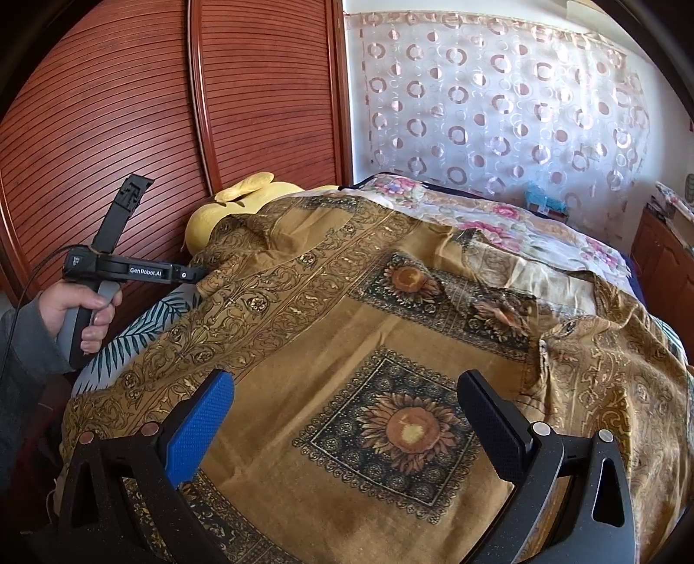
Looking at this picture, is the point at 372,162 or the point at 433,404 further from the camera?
the point at 372,162

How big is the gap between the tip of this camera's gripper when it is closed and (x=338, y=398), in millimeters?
68

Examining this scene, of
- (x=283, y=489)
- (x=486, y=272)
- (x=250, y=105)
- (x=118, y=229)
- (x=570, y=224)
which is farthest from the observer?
(x=570, y=224)

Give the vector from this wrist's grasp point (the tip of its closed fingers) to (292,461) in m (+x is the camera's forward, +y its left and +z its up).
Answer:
(0.020, 0.035, -0.070)

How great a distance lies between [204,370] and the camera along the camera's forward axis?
0.20 m

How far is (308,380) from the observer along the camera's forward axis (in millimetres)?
198

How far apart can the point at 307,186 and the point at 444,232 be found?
2.996ft

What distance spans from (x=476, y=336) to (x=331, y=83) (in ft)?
4.09

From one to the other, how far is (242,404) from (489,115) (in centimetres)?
202.3

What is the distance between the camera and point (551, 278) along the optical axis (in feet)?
0.86

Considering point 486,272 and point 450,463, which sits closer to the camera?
point 450,463

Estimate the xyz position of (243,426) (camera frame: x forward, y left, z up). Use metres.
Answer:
(0.168, 0.073, -0.093)

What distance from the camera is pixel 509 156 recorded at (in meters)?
1.41

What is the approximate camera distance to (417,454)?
0.485 feet

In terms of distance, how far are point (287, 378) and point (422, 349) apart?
0.366 feet

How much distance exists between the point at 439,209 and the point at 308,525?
47.38 inches

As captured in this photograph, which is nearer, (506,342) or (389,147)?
(506,342)

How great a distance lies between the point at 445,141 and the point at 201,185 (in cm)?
166.5

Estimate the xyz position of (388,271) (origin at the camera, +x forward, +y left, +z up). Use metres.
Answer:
(0.290, -0.047, 0.027)

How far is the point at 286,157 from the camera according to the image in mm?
939

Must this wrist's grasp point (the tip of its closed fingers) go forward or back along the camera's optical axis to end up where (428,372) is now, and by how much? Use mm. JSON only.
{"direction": "forward", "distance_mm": 67}

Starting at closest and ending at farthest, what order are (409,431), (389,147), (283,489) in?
(283,489)
(409,431)
(389,147)

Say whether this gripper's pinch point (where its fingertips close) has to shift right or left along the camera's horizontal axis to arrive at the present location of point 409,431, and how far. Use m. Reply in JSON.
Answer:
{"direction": "right", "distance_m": 0.042}

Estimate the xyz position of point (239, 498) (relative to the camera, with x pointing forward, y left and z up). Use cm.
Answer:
(12.6, 6.7, -12.8)

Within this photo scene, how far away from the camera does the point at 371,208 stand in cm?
38.3

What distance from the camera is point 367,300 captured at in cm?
26.2

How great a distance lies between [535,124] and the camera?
1162 mm
